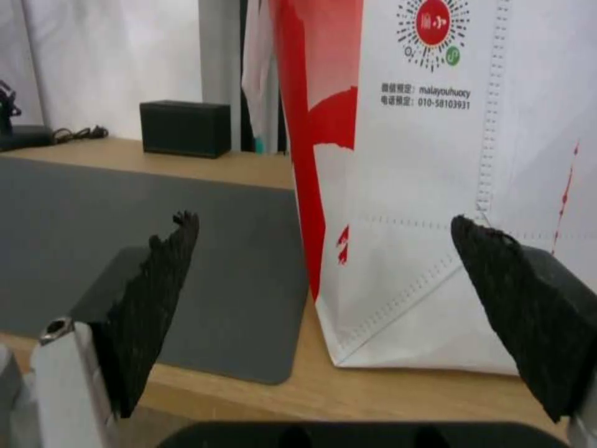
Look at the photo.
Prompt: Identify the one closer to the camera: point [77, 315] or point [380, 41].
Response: point [77, 315]

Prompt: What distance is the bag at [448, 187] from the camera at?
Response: 0.206 metres

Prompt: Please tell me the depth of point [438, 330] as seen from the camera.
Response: 0.234 metres

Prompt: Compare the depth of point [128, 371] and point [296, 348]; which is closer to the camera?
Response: point [128, 371]

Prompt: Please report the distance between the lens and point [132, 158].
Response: 0.746 metres

